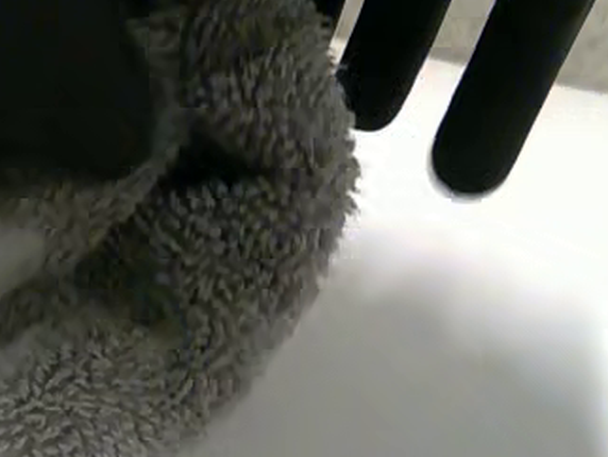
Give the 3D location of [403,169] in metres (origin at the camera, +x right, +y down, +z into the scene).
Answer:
(0.038, -0.023, 0.294)

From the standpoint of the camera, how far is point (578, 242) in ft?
0.827

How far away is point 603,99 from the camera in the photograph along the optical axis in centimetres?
51.9

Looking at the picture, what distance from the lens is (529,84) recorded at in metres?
0.124

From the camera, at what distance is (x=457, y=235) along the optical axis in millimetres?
242

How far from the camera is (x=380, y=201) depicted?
0.840 ft

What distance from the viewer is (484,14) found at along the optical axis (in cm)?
55.2

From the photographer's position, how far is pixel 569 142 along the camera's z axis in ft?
1.251

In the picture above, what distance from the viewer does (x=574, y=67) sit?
0.544m

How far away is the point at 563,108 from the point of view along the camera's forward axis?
18.37 inches
